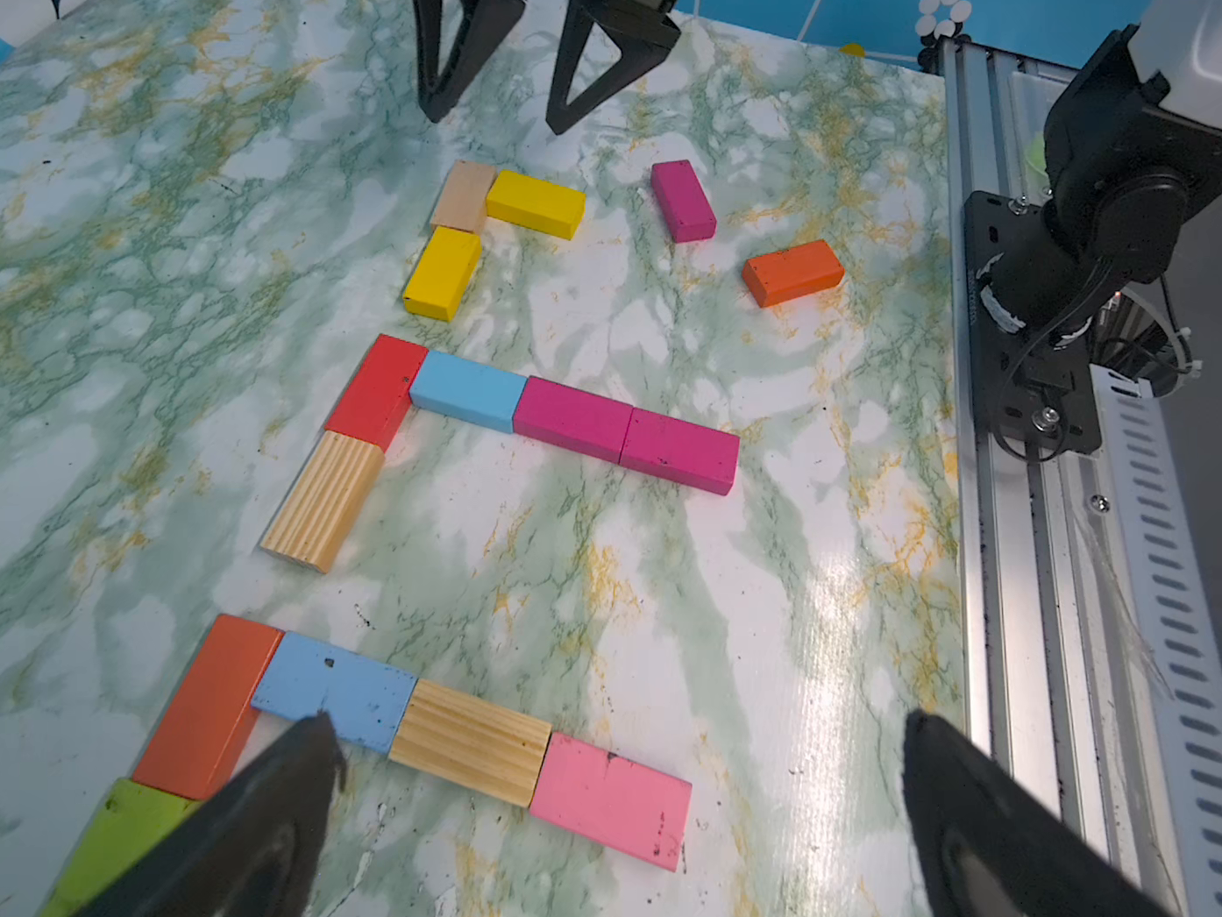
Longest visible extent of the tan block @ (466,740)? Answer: about 0.059 m
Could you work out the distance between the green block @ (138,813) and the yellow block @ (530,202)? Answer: about 0.344 m
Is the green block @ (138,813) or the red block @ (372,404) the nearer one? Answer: the green block
